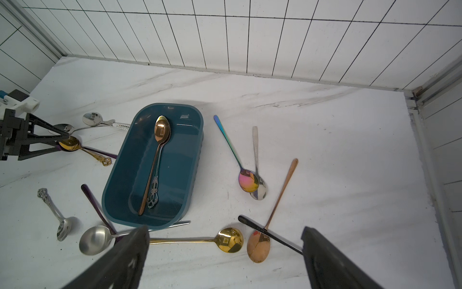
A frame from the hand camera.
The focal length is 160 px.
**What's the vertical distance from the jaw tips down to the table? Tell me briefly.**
To bring its tips level with the table, the hand must descend 249 mm.

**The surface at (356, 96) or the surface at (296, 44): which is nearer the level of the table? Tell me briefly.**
The one that's lower is the surface at (356, 96).

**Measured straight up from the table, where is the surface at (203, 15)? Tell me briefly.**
Measured up from the table, the surface at (203, 15) is at 128 mm.

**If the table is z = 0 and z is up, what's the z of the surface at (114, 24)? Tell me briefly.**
Measured up from the table, the surface at (114, 24) is at 104 mm.

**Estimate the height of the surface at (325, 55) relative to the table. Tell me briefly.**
Relative to the table, the height of the surface at (325, 55) is 66 mm.

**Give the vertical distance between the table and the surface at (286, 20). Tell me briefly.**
The surface at (286, 20) is 130 mm above the table.

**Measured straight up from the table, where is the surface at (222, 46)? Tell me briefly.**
Relative to the table, the height of the surface at (222, 46) is 62 mm.

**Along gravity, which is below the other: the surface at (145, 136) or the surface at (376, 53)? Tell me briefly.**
Of the surface at (145, 136) and the surface at (376, 53), the surface at (145, 136) is lower.

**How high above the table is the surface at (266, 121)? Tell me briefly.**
Measured up from the table, the surface at (266, 121) is at 0 mm.

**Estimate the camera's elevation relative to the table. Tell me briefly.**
The camera is 357 mm above the table.

